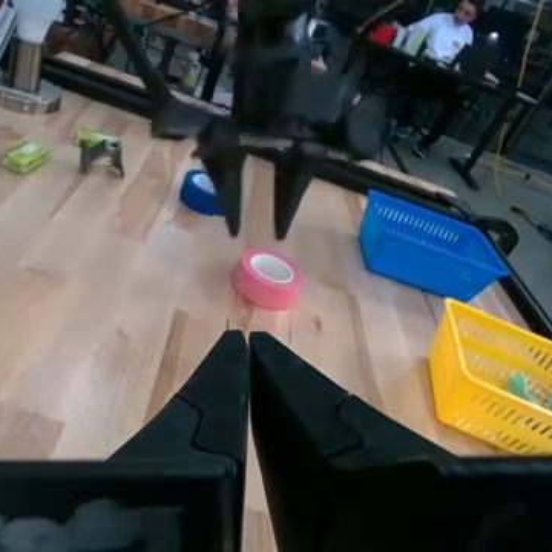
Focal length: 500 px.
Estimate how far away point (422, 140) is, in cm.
391.8
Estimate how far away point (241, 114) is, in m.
0.372
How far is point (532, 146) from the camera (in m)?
4.187
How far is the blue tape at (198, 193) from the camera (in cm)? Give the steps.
Physical size ≈ 5.3 cm
Edges: (190, 170), (203, 213)
Size in pixels = √((203 − 190)² + (213 − 170)²) = 45 px
Distance = focal length × physical size / size in pixels = 500 × 5.3 / 45 = 58.9 cm
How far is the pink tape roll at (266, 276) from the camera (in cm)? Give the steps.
Physical size ≈ 6.1 cm
Edges: (238, 264), (298, 295)
Size in pixels = √((298 − 238)² + (295 − 264)²) = 68 px
Distance = focal length × physical size / size in pixels = 500 × 6.1 / 68 = 44.9 cm
